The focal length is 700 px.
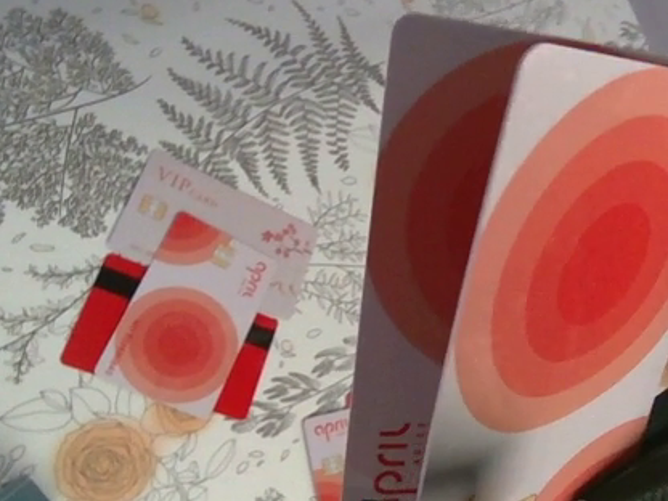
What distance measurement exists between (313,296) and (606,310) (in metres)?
0.284

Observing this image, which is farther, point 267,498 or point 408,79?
point 267,498

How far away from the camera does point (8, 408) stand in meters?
0.308

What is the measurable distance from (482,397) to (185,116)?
306mm

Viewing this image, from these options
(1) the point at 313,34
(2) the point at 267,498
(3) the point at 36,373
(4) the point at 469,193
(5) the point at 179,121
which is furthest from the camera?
(1) the point at 313,34

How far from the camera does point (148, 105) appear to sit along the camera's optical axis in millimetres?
362

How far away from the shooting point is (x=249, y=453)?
34.3cm

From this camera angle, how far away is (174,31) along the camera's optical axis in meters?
0.377

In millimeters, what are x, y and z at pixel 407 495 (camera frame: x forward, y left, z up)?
(94, -10, -34)

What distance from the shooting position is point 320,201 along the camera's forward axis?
39.0 centimetres

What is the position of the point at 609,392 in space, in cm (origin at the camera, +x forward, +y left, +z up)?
(10.5, -4.4, -2.3)

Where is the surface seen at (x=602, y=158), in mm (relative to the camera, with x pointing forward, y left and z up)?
(80, -32, 11)

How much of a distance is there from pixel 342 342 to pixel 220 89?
146 millimetres

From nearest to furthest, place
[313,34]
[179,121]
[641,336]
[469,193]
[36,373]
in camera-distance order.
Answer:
[469,193] < [641,336] < [36,373] < [179,121] < [313,34]

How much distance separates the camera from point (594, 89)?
7.5 centimetres

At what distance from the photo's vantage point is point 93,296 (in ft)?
1.084

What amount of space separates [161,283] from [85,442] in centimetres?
7.6

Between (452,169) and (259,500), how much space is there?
0.963ft

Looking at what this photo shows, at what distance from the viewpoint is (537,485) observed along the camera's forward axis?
107 millimetres

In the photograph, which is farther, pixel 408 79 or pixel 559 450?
pixel 559 450

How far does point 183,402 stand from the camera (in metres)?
0.335

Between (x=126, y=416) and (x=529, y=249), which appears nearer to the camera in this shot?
(x=529, y=249)

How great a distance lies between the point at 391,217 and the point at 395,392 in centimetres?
2.3
